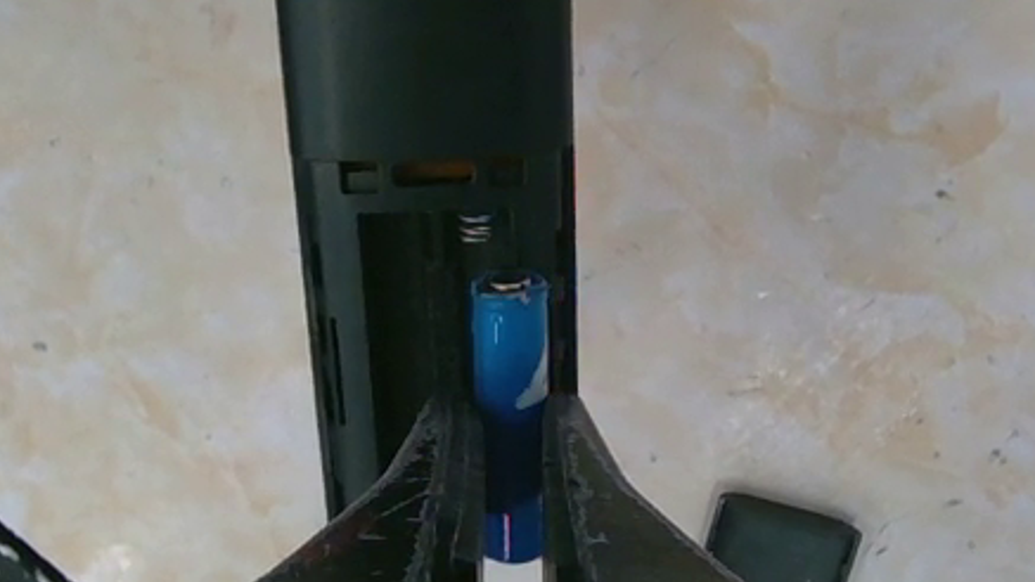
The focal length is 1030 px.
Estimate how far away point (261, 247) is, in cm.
29.1
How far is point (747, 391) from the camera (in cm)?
28.3
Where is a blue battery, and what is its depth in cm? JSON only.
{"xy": [508, 292], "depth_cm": 14.0}
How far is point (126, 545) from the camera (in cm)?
31.5
